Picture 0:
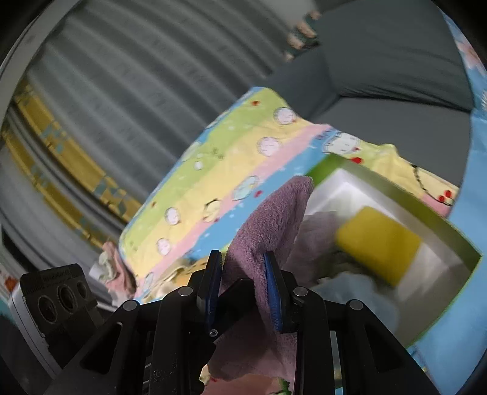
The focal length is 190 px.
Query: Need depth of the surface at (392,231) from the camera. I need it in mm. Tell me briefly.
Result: 159 millimetres from the camera.
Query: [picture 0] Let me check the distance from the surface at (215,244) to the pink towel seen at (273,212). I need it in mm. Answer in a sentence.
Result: My estimate is 384 millimetres.
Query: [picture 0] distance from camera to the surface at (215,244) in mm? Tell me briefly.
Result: Close to 494 millimetres.
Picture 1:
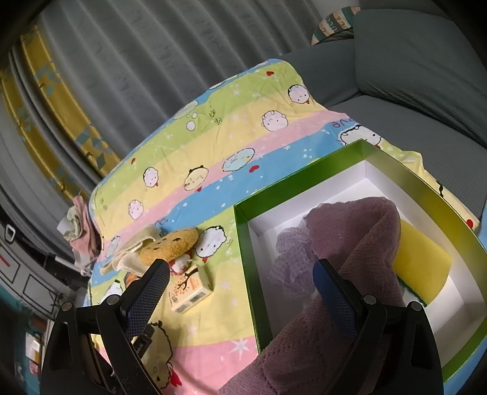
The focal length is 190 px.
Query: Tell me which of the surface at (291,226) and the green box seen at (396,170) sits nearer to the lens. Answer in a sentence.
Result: The closer one is the green box seen at (396,170).
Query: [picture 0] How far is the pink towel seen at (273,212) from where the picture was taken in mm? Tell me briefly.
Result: 134 millimetres from the camera.
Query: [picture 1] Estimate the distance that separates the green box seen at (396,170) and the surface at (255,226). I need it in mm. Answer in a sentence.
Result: I'd say 203 millimetres.
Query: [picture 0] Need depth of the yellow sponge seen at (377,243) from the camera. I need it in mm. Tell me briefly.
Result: 164 millimetres or so.
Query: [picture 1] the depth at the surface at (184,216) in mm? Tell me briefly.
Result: About 440 millimetres from the camera.
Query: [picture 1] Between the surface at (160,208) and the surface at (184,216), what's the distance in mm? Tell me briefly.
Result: Estimated: 173 millimetres.
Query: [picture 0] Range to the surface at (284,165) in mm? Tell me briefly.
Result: Around 503 millimetres.
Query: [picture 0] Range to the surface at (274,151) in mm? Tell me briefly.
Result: About 603 millimetres from the camera.
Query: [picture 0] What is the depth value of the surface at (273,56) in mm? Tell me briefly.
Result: Somewhere near 898 millimetres.
